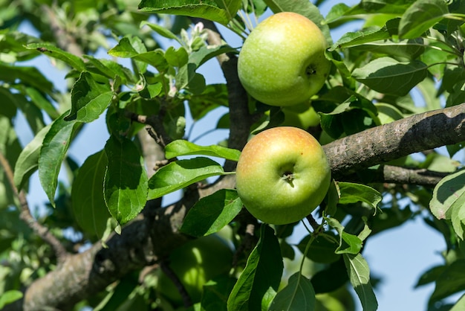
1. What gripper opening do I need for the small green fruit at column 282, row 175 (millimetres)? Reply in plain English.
Probably around 70 mm.
